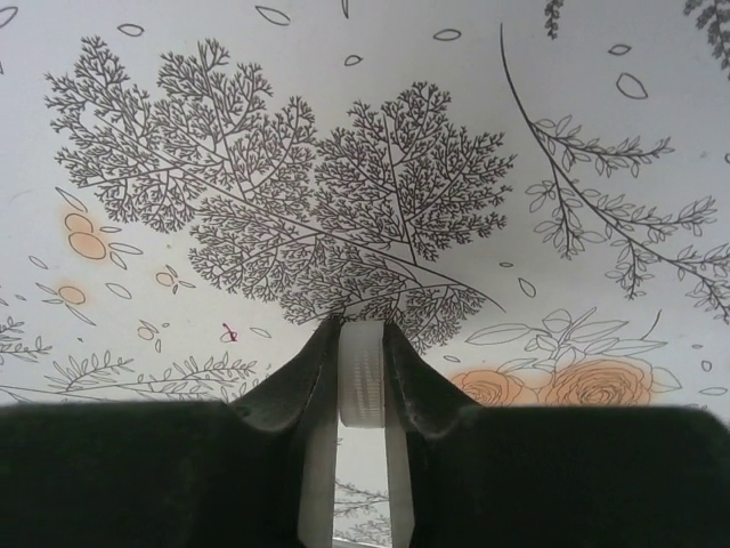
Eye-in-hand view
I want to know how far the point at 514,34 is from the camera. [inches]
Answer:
The point at 514,34 sits about 3.8 inches away.
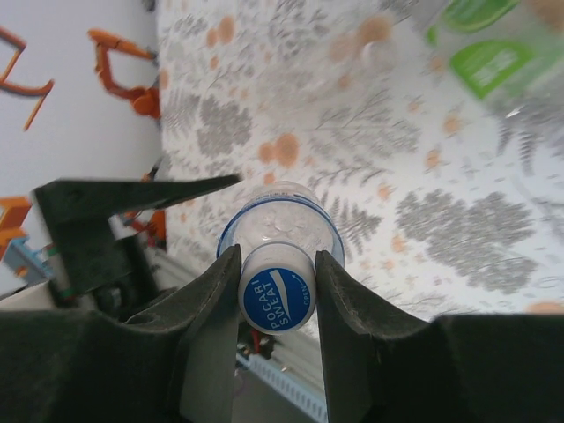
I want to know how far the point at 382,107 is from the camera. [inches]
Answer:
The point at 382,107 sits about 14.3 inches away.
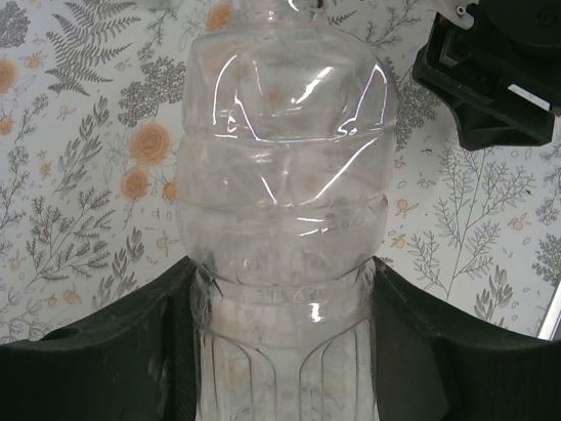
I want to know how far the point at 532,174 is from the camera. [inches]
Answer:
The point at 532,174 sits about 13.4 inches away.
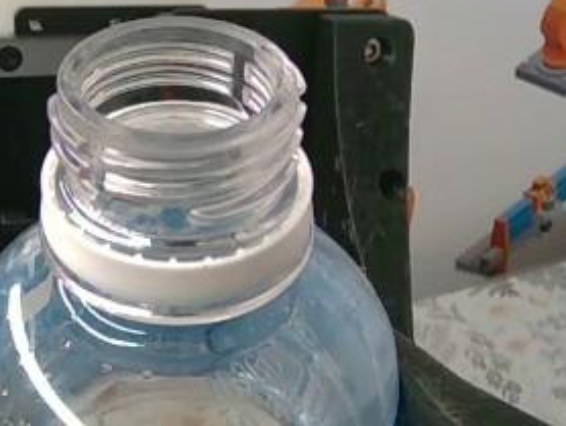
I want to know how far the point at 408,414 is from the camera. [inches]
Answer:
The point at 408,414 sits about 4.3 inches away.
